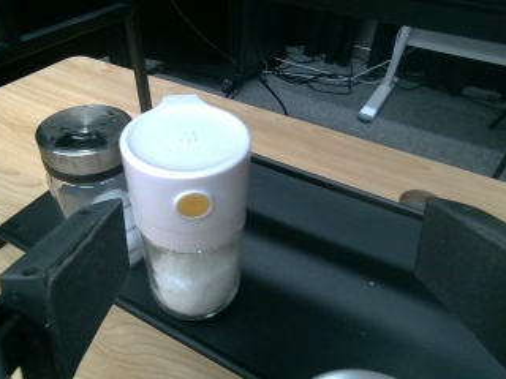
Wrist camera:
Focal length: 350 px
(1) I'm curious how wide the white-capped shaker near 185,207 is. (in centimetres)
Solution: ~5.3 cm
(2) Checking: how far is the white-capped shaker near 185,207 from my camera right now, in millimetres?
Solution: ~147 mm
